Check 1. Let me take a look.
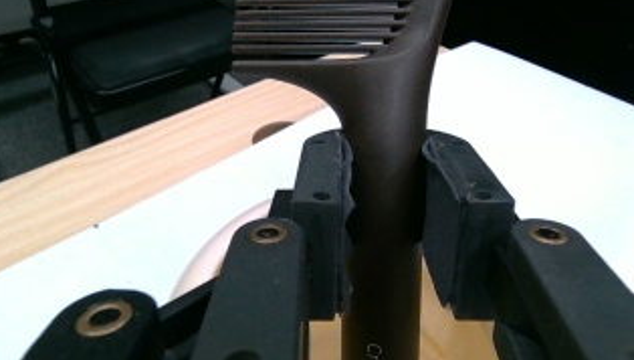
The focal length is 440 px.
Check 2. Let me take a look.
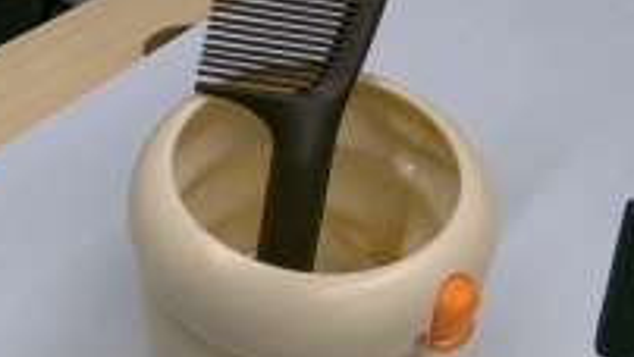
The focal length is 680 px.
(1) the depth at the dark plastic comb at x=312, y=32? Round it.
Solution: Around 20 centimeters.
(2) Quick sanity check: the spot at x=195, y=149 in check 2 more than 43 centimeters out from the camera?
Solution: Nope.
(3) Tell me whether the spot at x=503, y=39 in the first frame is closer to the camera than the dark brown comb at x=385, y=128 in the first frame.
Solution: Nope.
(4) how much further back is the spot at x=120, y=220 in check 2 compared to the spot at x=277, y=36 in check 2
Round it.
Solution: Around 10 centimeters.
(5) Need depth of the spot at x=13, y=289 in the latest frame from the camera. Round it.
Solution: Around 26 centimeters.
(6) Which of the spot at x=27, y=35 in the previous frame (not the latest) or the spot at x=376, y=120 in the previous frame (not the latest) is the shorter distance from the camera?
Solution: The spot at x=376, y=120 in the previous frame (not the latest).
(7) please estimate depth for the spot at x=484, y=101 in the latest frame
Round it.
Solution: Around 37 centimeters.
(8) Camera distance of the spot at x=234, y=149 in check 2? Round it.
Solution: Around 22 centimeters.
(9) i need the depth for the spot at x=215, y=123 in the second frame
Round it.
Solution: Around 21 centimeters.
